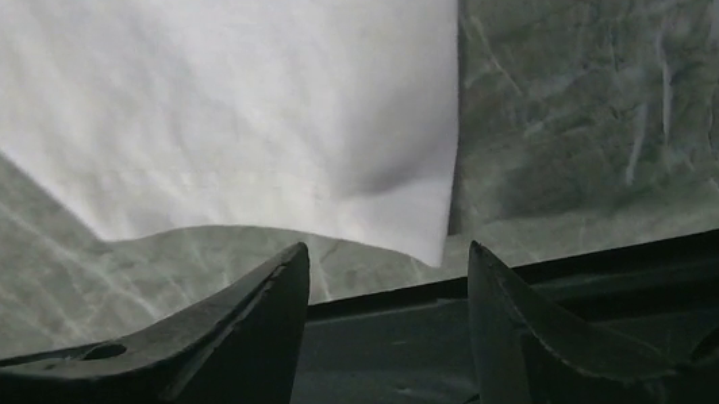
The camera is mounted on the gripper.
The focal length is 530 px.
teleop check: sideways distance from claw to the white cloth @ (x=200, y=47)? Left by 2.0 inches
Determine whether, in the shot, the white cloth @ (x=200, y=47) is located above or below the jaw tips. Above
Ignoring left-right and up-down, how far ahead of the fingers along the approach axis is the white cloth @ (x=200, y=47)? 1.6 inches
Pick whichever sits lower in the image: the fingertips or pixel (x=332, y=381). Pixel (x=332, y=381)
